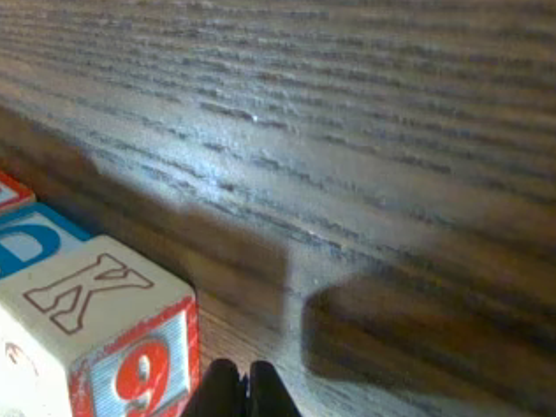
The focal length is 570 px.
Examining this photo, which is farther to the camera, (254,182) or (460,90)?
(254,182)

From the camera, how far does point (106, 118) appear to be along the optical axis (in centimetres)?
11.3

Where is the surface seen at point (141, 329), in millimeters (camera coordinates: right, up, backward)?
(-25, -22, -103)

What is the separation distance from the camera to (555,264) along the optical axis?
0.06 m

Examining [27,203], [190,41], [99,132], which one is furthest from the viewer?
[27,203]

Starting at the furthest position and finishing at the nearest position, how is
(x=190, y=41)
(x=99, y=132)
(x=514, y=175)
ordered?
(x=99, y=132) > (x=190, y=41) > (x=514, y=175)

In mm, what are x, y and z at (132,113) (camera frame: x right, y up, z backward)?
(-28, 18, -106)

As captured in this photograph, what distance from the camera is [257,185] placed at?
9.1 cm

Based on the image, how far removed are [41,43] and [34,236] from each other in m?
0.04

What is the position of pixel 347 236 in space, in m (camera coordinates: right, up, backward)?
(0.010, -0.004, -0.082)

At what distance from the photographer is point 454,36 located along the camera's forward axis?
2.47 inches

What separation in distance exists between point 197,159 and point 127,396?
0.151 ft

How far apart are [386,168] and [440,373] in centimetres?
2.9

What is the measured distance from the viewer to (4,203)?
0.14 meters

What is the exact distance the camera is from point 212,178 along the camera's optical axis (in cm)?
9.7

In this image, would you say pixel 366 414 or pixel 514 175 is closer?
pixel 514 175

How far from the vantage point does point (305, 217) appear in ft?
0.28

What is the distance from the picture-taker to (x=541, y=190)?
2.45 inches

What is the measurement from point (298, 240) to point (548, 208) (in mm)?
37

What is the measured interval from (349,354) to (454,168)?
0.119 feet

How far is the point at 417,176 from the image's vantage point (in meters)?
0.07

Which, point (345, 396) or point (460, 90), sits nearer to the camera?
point (460, 90)
